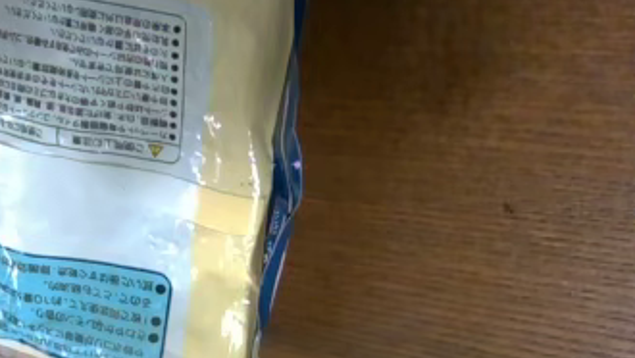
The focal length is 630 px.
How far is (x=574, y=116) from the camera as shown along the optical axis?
0.14 metres

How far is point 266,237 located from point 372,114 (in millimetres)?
43

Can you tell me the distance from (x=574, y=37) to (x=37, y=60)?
0.12 m

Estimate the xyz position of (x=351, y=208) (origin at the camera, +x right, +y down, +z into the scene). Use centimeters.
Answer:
(0.8, 0.8, 16.3)

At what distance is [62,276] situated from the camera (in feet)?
0.49

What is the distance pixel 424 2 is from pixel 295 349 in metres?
0.10

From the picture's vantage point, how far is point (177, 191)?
0.442 feet

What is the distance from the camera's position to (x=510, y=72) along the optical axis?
0.467ft

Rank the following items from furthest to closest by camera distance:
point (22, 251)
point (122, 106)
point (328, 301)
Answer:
point (328, 301) > point (22, 251) > point (122, 106)

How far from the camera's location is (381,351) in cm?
17.2

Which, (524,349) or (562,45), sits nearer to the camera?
(562,45)

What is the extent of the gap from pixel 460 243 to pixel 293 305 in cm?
5.0

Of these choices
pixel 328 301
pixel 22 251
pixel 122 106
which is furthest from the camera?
pixel 328 301

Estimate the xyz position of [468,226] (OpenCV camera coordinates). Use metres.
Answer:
(0.036, 0.011, 0.155)

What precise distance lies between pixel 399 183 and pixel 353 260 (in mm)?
25

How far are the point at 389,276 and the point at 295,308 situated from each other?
1.18 inches

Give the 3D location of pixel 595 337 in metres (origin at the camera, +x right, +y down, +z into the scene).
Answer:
(0.064, 0.037, 0.152)

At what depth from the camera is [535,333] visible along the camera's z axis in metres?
0.16

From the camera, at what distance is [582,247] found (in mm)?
148

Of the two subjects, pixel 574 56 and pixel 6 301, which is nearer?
pixel 574 56

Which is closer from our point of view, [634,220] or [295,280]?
[634,220]

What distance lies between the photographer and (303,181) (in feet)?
0.54

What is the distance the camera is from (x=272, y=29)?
4.75 inches
